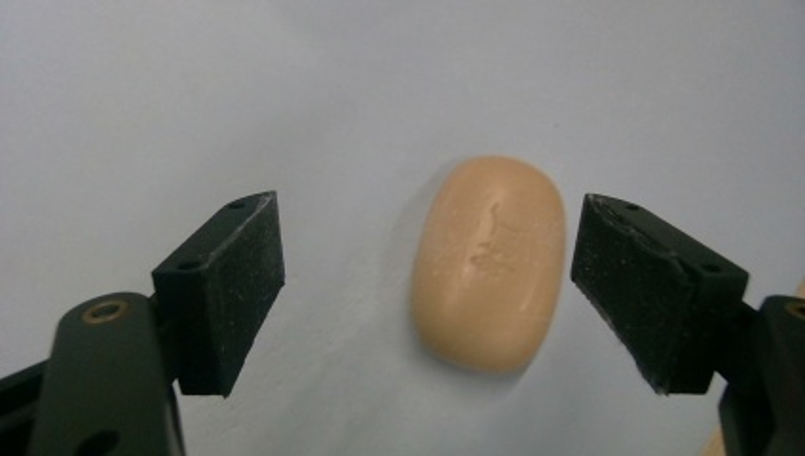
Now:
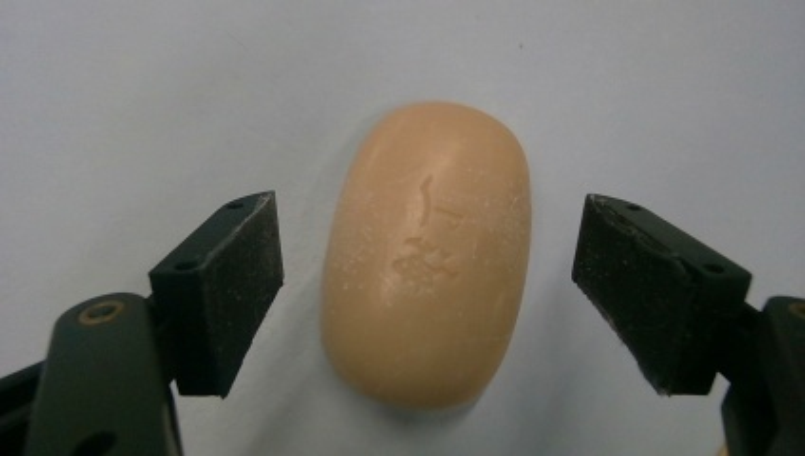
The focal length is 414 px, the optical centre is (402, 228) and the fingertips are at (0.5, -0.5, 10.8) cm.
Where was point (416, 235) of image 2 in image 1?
[487, 241]
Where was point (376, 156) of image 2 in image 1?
[457, 188]
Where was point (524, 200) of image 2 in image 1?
[562, 225]
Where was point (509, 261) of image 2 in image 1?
[551, 265]
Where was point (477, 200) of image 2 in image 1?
[529, 221]
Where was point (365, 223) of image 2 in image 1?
[450, 230]
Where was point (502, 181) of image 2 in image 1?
[546, 211]
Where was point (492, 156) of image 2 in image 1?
[540, 194]
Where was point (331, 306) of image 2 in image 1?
[423, 286]
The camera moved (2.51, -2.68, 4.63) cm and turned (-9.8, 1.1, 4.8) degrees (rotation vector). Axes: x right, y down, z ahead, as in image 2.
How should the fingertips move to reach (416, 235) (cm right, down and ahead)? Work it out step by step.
Match in image 1: (487, 241)
Lens distortion: small
Without the rotation = (487, 241) rotated by (9.8, -1.1, -4.8) degrees = (477, 163)
Shift in y = 163 − 235 = -72 px
Pixels from centre = 163 − 228 = -65 px
Depth = (focal length × move down − pixels from centre × move ahead) / shift = (414 × (-2.68) − (-65) × 4.63) / (-72) = (-1109.52 − (-300.95)) / (-72) = -808.57 / (-72) = 11.2 cm
Right of the camera = (x − centre x) × depth / focal length = (416 − 402) × 11.2 / 414 = 0.4 cm
Down from the camera = (y − centre y) × depth / focal length = (235 − 228) × 11.2 / 414 = 0.2 cm
From the fingertips = (right, down, depth) − fingertips = (0.4, 0.2, 11.2) − (0.5, -0.5, 10.8) = (-0.1, 0.7, 0.4) cm
Would closing now pinch that exact spot? yes
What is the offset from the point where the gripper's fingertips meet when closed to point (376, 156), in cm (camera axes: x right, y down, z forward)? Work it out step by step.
Match in image 1: (457, 188)
Lens distortion: small
Without the rotation = (457, 188) rotated by (9.8, -1.1, -4.8) degrees = (444, 111)
Shift in x = 444 − 376 = 68 px
Pixels from centre = 444 − 402 = 42 px
Depth = (focal length × move right − pixels from centre × move ahead) / shift = (414 × 2.51 − 42 × 4.63) / 68 = (1039.14 − 194.46) / 68 = 844.68 / 68 = 12.4 cm
Right of the camera = (x − centre x) × depth / focal length = (376 − 402) × 12.4 / 414 = -0.8 cm
Down from the camera = (y − centre y) × depth / focal length = (156 − 228) × 12.4 / 414 = -2.2 cm
From the fingertips = (right, down, depth) − fingertips = (-0.8, -2.2, 12.4) − (0.5, -0.5, 10.8) = (-1.3, -1.7, 1.6) cm
Would closing now pinch that exact spot? no
